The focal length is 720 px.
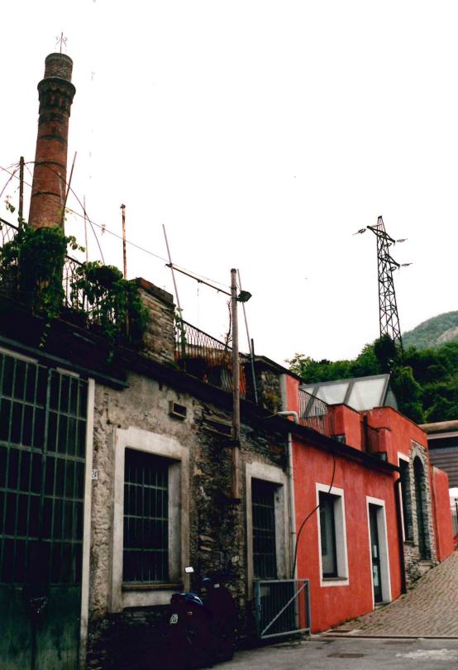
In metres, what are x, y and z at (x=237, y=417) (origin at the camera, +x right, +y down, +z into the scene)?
(0.14, 1.37, 11.93)

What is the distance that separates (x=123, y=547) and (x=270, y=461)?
4.66m

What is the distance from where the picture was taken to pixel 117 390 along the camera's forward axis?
9703 mm

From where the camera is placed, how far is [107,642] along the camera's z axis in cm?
868

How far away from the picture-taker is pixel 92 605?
8578 millimetres

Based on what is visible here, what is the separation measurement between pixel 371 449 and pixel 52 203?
36.1 ft

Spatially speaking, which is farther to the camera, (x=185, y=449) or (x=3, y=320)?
(x=185, y=449)

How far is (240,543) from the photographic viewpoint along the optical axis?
11.9m

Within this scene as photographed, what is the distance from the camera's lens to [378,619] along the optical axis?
15734mm

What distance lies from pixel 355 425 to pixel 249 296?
24.2 ft

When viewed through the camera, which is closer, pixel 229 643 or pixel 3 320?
pixel 3 320

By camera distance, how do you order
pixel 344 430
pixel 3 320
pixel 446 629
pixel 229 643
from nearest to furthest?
pixel 3 320 < pixel 229 643 < pixel 446 629 < pixel 344 430

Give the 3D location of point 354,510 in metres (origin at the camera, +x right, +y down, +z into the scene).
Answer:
(2.96, 4.15, 16.92)

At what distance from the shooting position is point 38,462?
27.1 ft

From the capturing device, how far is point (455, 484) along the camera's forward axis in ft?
92.4

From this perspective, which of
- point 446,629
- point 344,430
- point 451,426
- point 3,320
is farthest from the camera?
point 451,426

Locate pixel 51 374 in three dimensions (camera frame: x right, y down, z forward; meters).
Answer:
(-2.14, 0.47, 8.66)

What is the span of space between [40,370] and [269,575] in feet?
21.9

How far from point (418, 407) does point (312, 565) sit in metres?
24.2

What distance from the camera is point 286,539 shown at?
13.5 meters

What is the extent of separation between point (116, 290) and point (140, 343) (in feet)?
3.12

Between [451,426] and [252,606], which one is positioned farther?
[451,426]

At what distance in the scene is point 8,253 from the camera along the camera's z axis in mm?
8516
